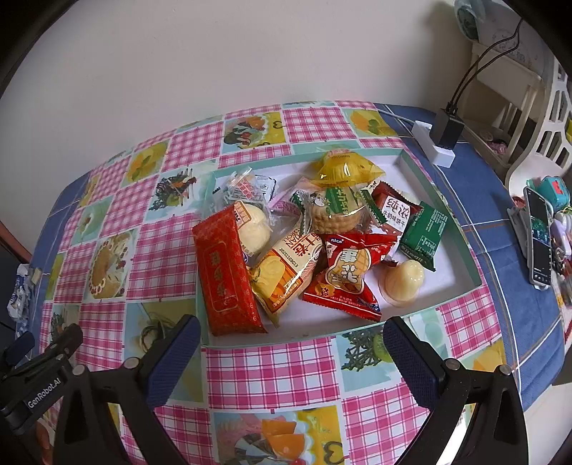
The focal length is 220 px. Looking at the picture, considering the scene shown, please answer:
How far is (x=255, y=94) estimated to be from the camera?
15.41 inches

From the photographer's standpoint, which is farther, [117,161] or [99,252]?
[117,161]

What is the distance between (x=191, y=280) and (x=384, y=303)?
0.693 feet

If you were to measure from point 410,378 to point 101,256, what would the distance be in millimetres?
418

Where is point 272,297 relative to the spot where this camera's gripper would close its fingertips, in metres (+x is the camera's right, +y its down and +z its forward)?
(-0.015, 0.002, 0.053)

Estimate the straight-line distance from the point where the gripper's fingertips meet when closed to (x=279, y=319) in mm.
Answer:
80

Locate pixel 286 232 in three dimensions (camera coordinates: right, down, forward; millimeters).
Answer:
(-3, -18, 206)

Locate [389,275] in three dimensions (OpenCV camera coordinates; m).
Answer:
(0.097, 0.023, 0.199)

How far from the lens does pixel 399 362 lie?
84 millimetres

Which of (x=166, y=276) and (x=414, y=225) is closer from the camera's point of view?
(x=414, y=225)

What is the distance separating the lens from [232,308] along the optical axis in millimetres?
179

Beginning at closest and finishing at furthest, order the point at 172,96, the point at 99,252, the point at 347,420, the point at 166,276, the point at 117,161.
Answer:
the point at 347,420 < the point at 166,276 < the point at 99,252 < the point at 172,96 < the point at 117,161

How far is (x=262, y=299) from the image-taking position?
0.605ft

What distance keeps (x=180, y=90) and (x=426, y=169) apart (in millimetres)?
524

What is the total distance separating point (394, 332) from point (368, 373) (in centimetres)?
11.1

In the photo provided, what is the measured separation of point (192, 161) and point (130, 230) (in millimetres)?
165

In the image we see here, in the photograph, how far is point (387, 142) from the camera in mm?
337

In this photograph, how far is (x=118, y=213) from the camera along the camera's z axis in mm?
312

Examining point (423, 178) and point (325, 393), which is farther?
point (423, 178)

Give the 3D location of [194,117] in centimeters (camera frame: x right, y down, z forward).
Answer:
(-22.3, -31.4, 41.0)

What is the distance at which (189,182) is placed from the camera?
321 mm

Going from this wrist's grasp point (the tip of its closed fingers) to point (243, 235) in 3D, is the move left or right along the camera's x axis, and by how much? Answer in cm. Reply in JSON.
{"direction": "left", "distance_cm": 4.3}

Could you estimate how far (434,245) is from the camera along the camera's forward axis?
197mm

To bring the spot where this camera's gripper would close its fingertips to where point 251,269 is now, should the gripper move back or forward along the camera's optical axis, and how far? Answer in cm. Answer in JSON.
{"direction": "forward", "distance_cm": 5.9}

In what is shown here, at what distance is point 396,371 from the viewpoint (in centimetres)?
16.8

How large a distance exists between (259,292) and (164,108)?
0.491 meters

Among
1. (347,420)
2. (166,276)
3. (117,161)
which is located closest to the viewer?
(347,420)
